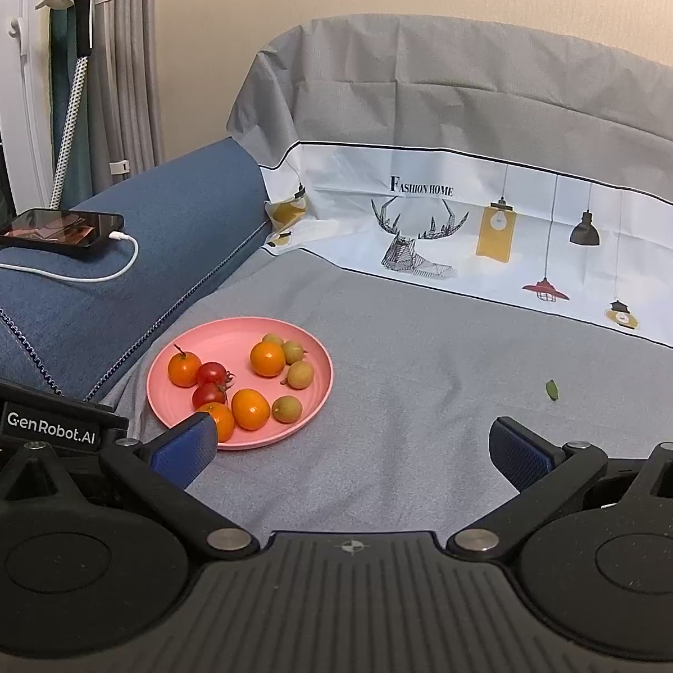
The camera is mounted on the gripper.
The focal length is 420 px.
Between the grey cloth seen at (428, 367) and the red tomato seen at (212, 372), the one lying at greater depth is the grey cloth.
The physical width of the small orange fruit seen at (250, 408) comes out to 4.0cm.
